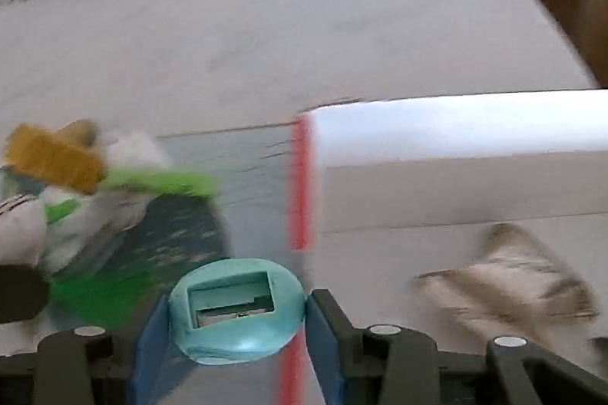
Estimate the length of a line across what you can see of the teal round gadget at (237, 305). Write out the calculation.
Actual size ≈ 2.6 cm
Edge pixels: (237, 259), (237, 362)
Size in pixels = 362 − 259 = 103 px
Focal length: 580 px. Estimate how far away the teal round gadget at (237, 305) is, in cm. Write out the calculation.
Distance = focal length × actual size / size in pixels = 580 × 2.6 / 103 = 14.6 cm
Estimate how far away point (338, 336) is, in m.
0.105
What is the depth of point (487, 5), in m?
0.534
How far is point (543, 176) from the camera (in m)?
0.328
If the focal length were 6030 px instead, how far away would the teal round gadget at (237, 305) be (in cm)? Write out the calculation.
Distance = focal length × actual size / size in pixels = 6030 × 2.6 / 103 = 152.2 cm
